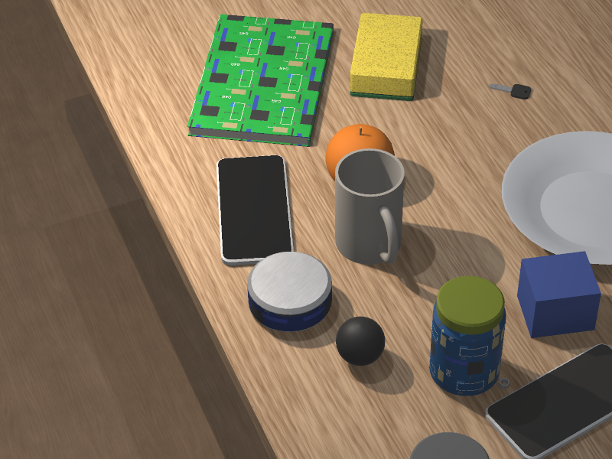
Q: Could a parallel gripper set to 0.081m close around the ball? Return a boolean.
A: True
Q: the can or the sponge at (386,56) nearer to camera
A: The can.
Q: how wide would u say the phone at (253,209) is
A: 0.07m.
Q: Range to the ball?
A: 1.52m.
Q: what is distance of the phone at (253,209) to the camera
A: 1.69m.
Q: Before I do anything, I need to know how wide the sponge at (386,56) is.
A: 0.08m.
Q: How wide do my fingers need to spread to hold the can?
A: 0.08m.
